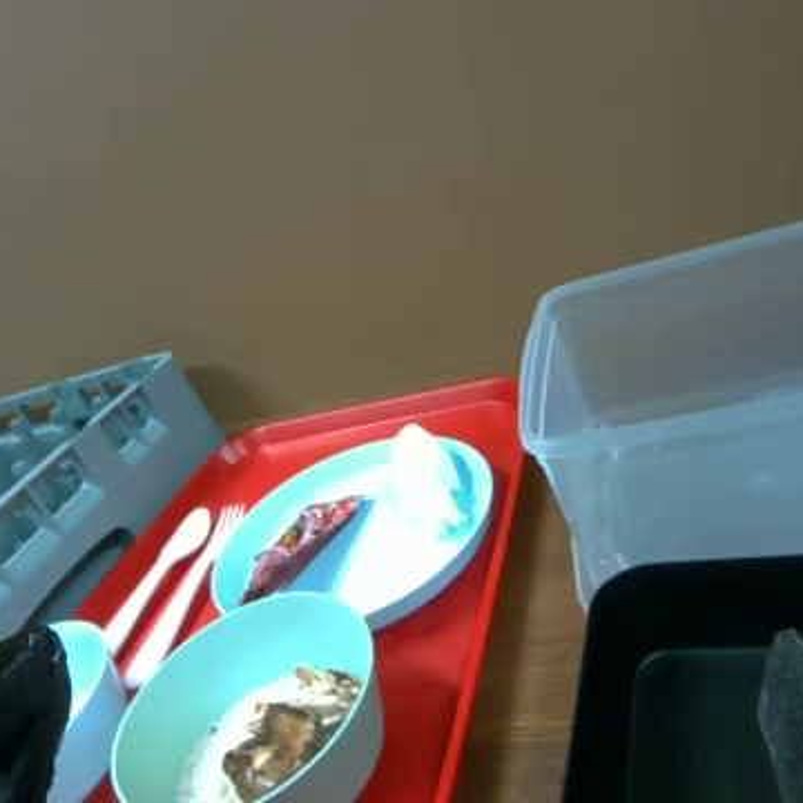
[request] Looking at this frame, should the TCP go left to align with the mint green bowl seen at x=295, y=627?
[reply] Yes.
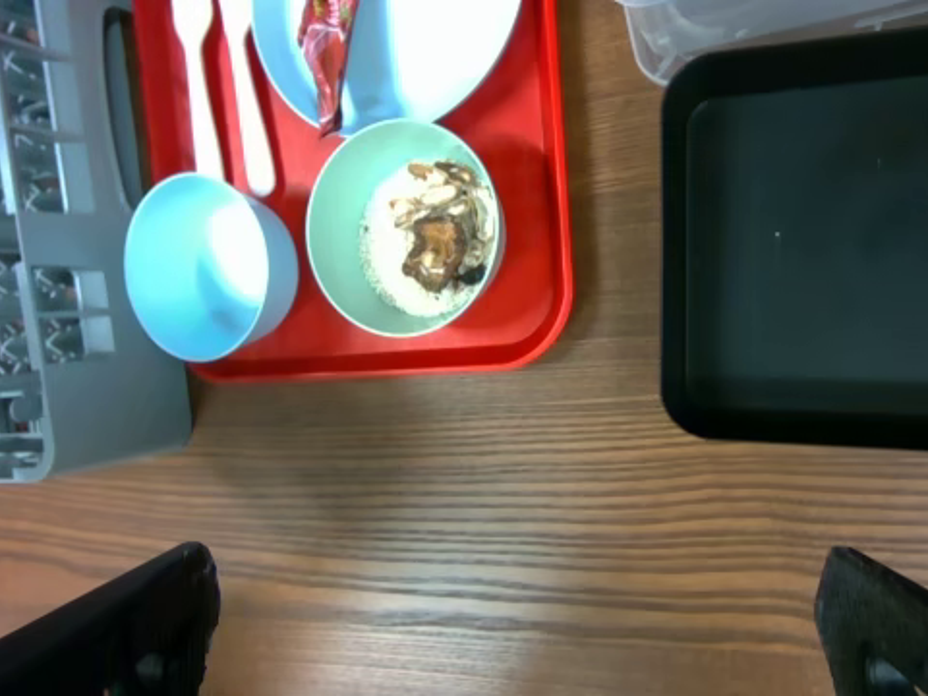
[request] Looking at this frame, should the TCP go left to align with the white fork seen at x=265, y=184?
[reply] Yes.
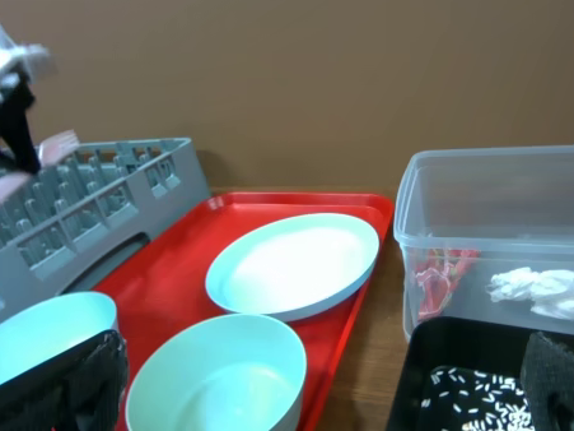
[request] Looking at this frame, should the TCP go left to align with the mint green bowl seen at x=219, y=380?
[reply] Yes.
